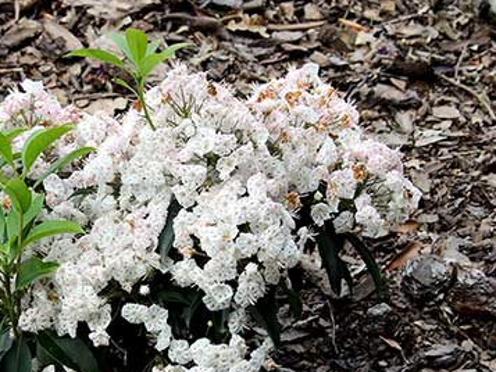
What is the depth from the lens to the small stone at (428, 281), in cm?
332.4
